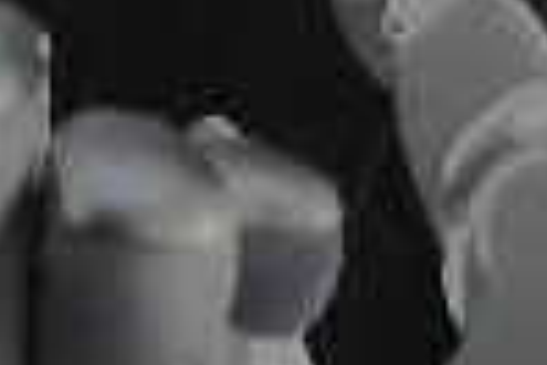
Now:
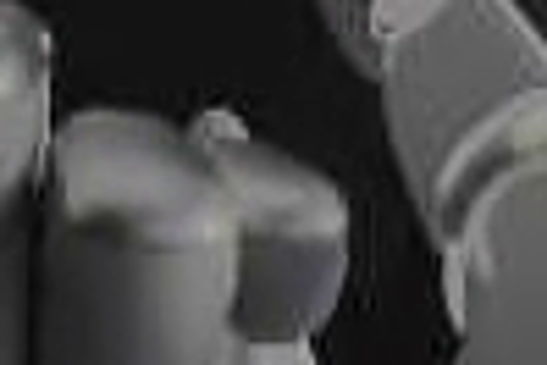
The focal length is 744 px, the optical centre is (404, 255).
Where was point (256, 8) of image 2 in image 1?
out of view
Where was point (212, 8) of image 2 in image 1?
out of view
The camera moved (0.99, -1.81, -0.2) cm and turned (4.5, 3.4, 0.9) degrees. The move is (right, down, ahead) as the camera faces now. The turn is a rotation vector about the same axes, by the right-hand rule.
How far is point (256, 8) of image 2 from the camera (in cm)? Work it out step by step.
Same point in image 1: out of view, so can't triangulate
Depth ≈ 92.5 cm
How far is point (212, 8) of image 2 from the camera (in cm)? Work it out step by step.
Same point in image 1: out of view, so can't triangulate
Depth ≈ 87.8 cm
